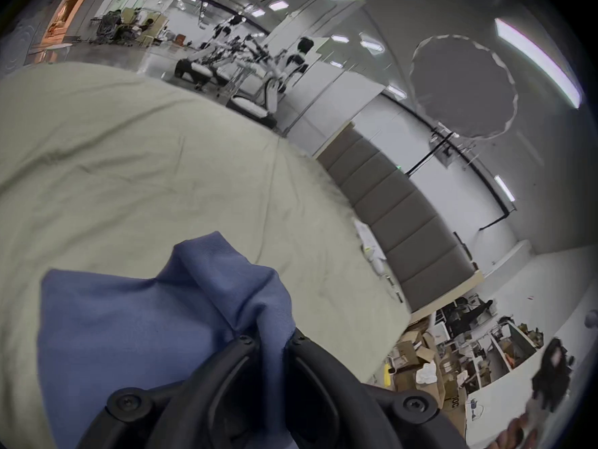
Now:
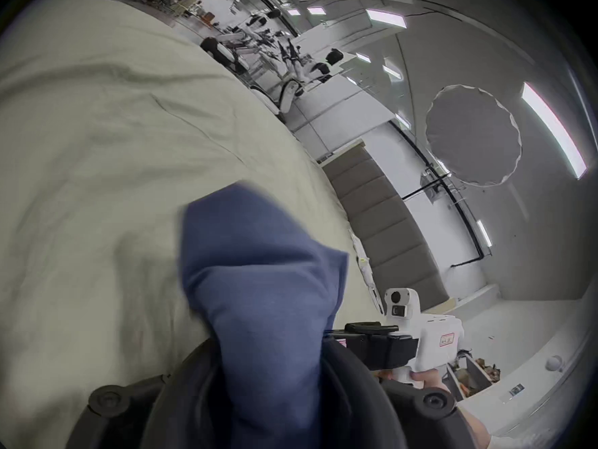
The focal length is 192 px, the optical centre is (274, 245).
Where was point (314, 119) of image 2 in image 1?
[306, 111]
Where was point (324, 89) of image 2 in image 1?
[307, 79]
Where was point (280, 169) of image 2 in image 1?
[237, 180]
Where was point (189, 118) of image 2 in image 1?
[116, 170]
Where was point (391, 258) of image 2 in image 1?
[405, 238]
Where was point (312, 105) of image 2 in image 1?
[300, 97]
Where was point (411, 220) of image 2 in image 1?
[418, 194]
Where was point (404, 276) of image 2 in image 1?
[423, 255]
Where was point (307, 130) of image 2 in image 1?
[301, 123]
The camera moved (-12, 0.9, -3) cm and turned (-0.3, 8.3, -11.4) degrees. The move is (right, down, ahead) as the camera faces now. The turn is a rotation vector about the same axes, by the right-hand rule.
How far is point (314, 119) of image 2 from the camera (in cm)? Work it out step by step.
In image 1: (306, 111)
Lens distortion: too large to triangulate
Depth by eye ≈ 301.7 cm
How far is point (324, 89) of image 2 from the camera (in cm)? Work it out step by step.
In image 1: (307, 79)
Lens distortion: too large to triangulate
Depth by eye ≈ 305.2 cm
